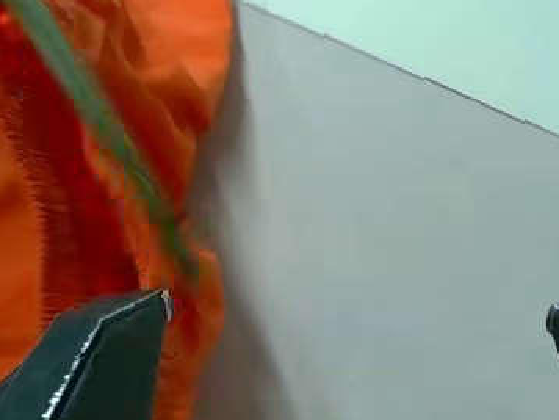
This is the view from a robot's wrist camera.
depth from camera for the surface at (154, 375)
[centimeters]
9.0 centimeters from the camera.
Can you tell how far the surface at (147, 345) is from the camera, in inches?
Somewhere near 3.5 inches.
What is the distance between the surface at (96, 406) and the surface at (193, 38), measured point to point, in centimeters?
~34.8 centimeters
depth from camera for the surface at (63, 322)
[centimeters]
The depth is 7.6 centimeters.
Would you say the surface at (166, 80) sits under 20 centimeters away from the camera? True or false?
false
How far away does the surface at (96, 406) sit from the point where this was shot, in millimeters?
68 millimeters from the camera.
